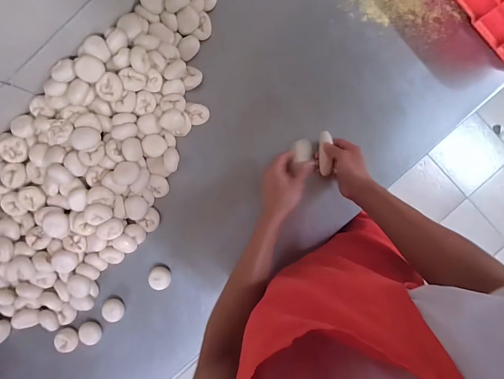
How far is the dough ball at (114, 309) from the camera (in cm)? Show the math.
Endpoints: (113, 297), (113, 322)
Real span: about 5.5 cm
Span in the image = 322 - 297 = 25 px
Focal length: about 300 px
Depth = focal length * real span / span in the image = 300 * 5.5 / 25 = 66.0 cm
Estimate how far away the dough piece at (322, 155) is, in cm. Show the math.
Endpoints: (326, 130), (325, 176)
Real span: about 9.1 cm
Span in the image = sqrt((326 - 325)^2 + (176 - 130)^2) = 46 px
Depth = focal length * real span / span in the image = 300 * 9.1 / 46 = 59.3 cm
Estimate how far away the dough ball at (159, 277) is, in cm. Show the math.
Endpoints: (159, 265), (159, 290)
Real span: about 5.4 cm
Span in the image = 290 - 265 = 25 px
Depth = focal length * real span / span in the image = 300 * 5.4 / 25 = 64.8 cm
